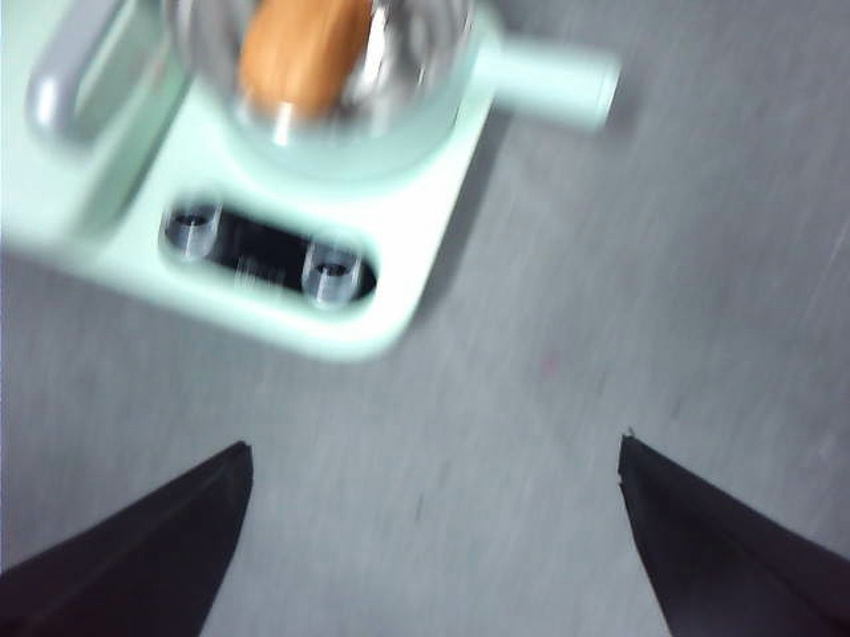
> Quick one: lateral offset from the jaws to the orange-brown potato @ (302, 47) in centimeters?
left by 6.7cm
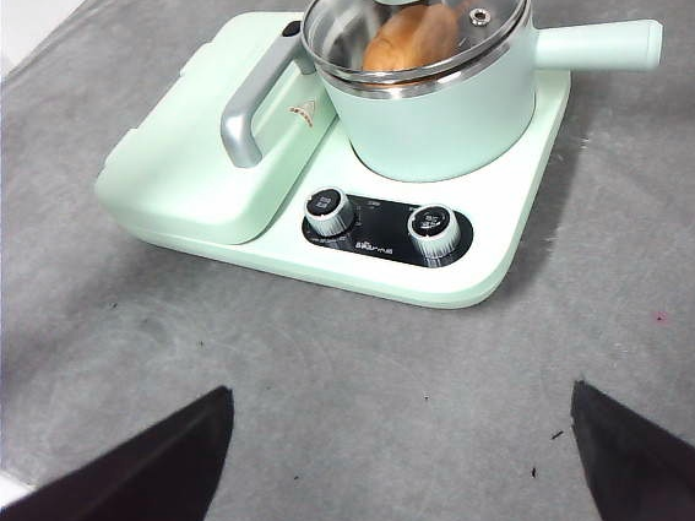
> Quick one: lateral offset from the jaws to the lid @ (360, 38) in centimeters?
left by 3.0cm
